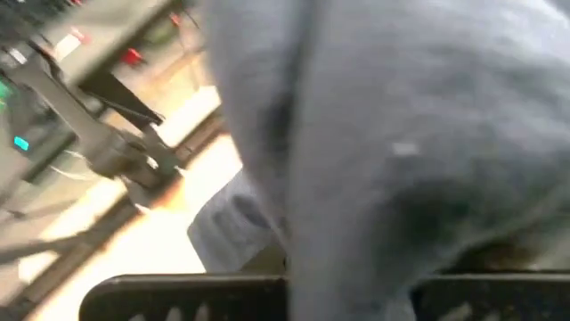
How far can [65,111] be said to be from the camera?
1.748 ft

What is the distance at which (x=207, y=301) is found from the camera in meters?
0.035

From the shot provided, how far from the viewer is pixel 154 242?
542 millimetres

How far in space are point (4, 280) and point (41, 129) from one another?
417mm

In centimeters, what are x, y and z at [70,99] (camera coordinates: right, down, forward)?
(-41.4, -11.7, 53.9)

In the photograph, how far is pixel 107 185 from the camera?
2.284 feet

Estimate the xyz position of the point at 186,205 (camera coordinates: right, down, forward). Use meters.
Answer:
(-0.201, 0.087, 0.561)

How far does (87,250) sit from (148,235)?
5.77 inches

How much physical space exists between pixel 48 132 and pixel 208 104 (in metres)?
0.491

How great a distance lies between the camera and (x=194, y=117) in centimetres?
69.9

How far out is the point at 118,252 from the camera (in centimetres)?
56.4

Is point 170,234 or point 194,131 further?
point 194,131

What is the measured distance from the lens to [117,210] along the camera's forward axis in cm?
60.4

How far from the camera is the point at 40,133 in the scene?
0.811m

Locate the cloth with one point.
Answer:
(402, 134)

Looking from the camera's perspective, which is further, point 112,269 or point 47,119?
point 47,119

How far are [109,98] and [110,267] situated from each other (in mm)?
552

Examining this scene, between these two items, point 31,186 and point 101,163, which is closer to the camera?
point 101,163
